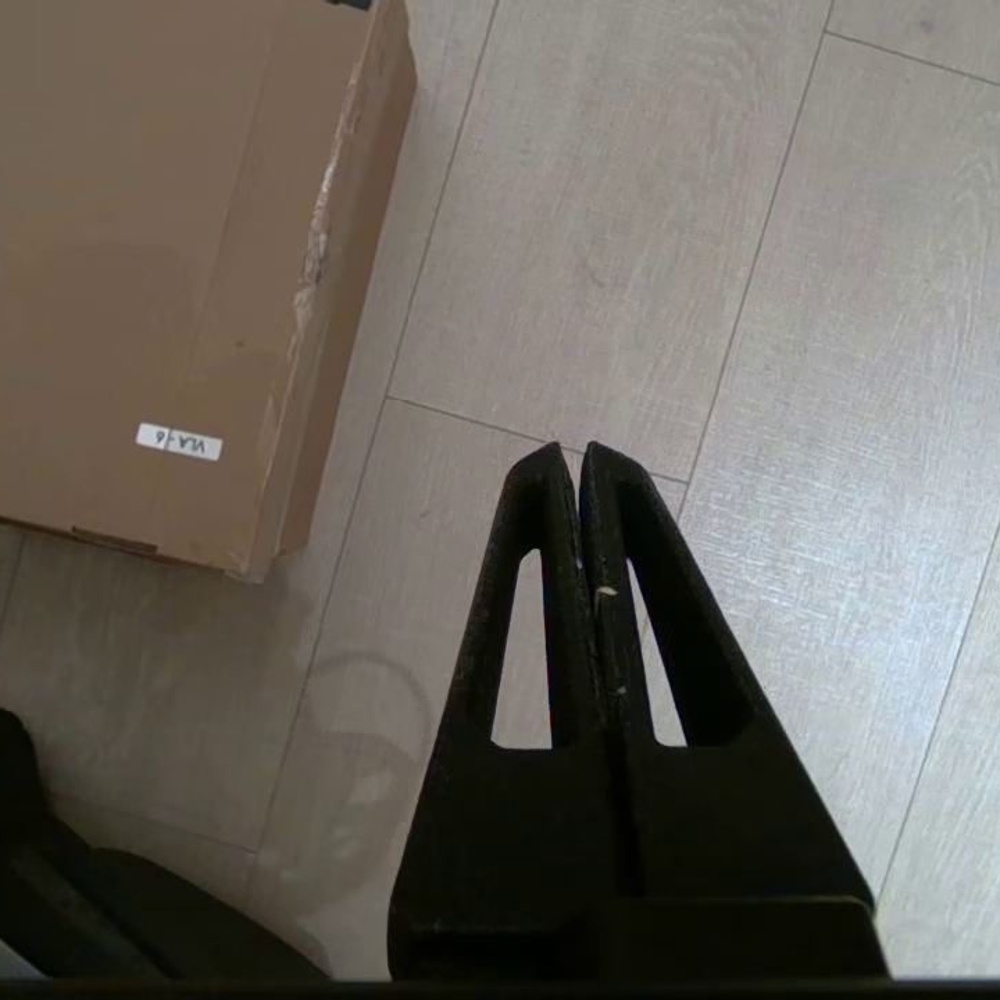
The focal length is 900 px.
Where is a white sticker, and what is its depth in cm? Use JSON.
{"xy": [160, 439], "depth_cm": 42.3}
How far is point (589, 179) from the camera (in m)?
0.56
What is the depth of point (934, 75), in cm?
55.4
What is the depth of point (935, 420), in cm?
57.0
